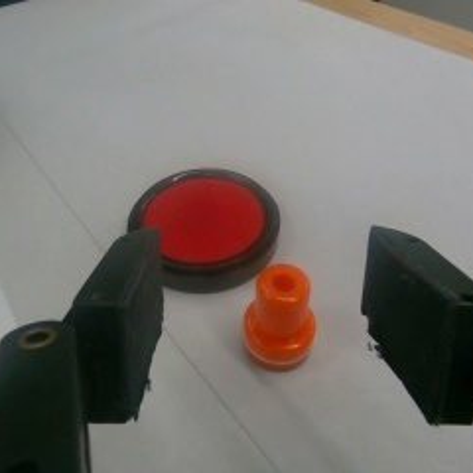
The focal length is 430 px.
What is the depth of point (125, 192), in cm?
22.8
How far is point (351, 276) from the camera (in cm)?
18.3
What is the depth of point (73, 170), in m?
0.243
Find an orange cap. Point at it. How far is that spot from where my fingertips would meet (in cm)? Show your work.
Where the fingertips would meet: at (259, 268), depth: about 11.2 cm
Orange cap: at (280, 322), depth: about 14.3 cm
Forward = object depth - fingertip depth = 14.3 - 11.2 = 3.1 cm
Right of the fingertips: about 1.0 cm
Down from the fingertips: about 2.0 cm
Total distance = sqrt(forward^2 + right^2 + down^2) = sqrt(3.1^2 + 1.0^2 + 2.0^2) = 3.8 cm
